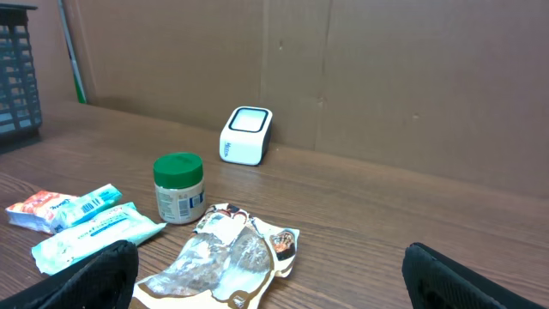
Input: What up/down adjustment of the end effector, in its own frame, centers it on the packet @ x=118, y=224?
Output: 15.2 cm down.
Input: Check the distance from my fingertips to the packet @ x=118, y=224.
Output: 31.8 cm.
